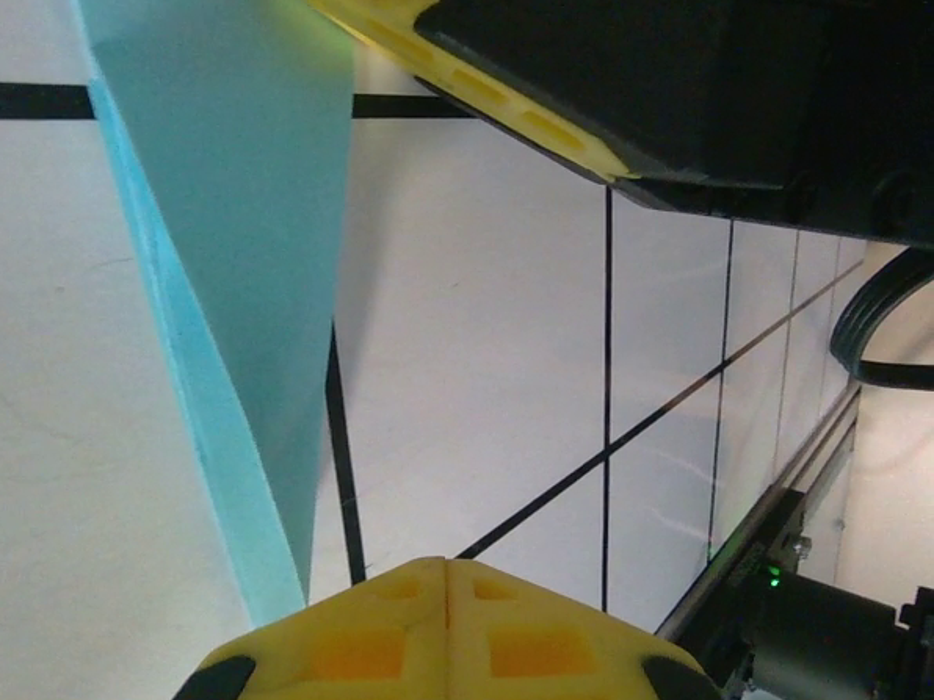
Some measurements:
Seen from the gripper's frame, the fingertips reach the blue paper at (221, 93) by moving 3.1 cm to the left, 6.8 cm up and 2.6 cm forward.
